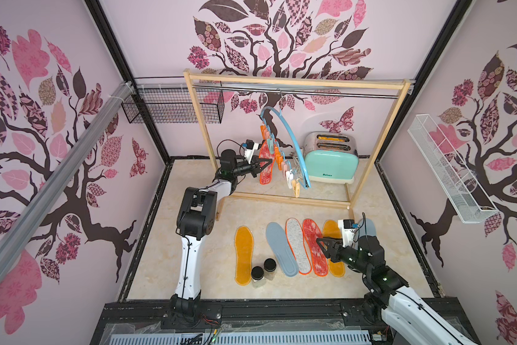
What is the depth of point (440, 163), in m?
0.840
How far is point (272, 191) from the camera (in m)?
1.096
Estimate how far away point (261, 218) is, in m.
1.006
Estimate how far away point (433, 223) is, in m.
0.886
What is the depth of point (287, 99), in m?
1.023
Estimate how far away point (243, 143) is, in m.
0.880
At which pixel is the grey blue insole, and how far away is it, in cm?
(275, 232), 95.4 cm
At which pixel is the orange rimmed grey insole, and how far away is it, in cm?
(293, 229), 95.6 cm
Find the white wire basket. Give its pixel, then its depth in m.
(435, 150), 0.869 m
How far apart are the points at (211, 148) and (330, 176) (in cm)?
59.0
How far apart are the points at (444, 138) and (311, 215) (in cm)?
58.2
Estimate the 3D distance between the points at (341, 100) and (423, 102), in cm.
33.1
